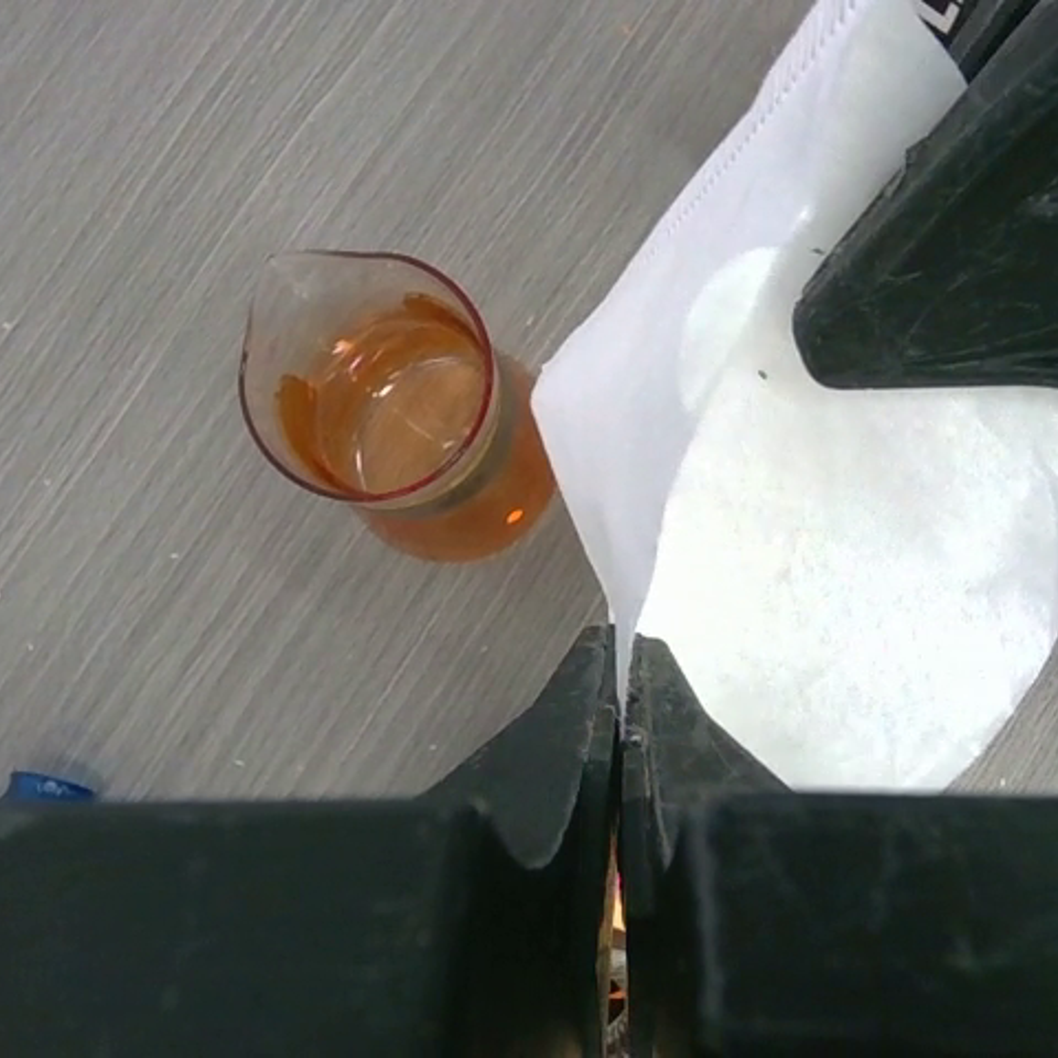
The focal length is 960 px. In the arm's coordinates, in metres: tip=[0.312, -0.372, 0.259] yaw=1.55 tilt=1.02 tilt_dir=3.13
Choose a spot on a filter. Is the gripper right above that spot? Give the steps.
Filter: pixel (869, 554)
Where the gripper would land: (636, 665)
Offset right in the image: about 0.040 m
Offset up in the image: about 0.015 m
Image right, in the arm's axes = (cos(yaw), sin(yaw)) = (cos(1.55), sin(1.55)) = (0.021, 1.000)
Image up, in the arm's axes = (-sin(yaw), cos(yaw)) = (-1.000, 0.021)
Move = offset right * image right + offset up * image up = 0.040 * (0.021, 1.000) + 0.015 * (-1.000, 0.021) = (-0.014, 0.040) m
Goal = tip + move = (0.312, -0.372) + (-0.014, 0.040) = (0.298, -0.332) m
Length of the move = sqrt((-0.014)^2 + 0.040^2) = 0.042 m
Lined up (within 0.02 m)? 0.042 >= 0.02, so no
